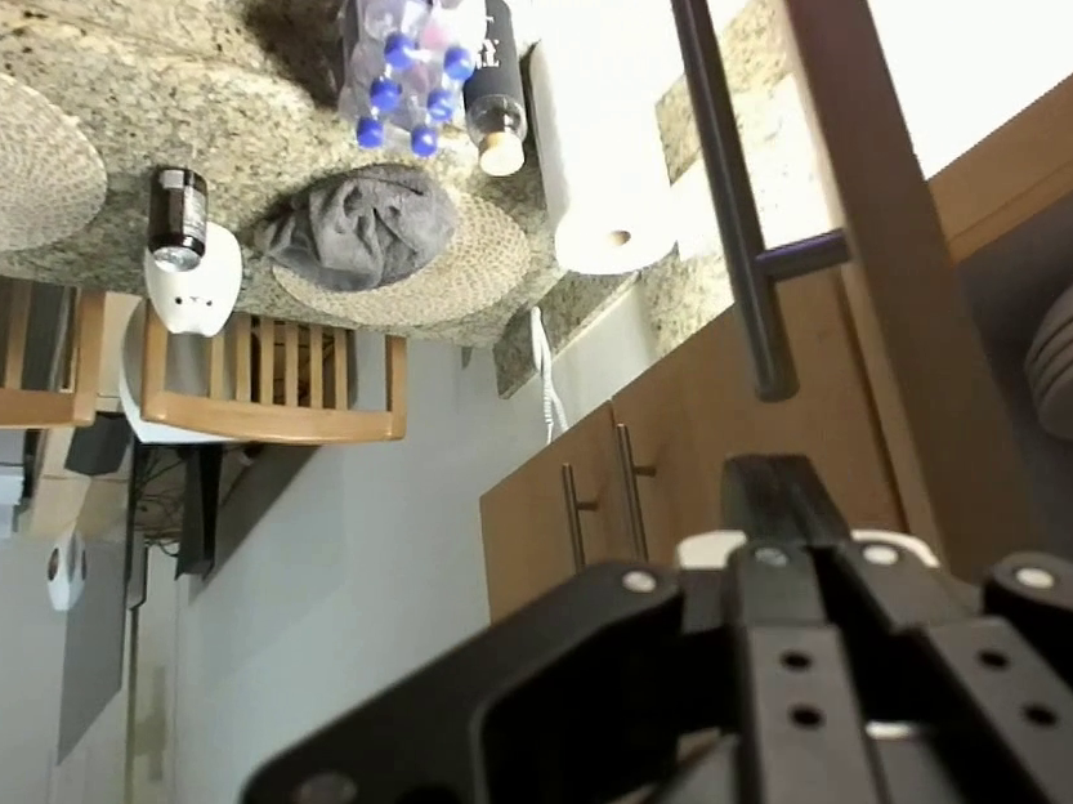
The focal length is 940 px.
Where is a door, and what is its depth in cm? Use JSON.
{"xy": [908, 275], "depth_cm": 19.2}
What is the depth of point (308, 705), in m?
2.467
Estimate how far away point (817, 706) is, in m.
0.091
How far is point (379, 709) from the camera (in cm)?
9.7
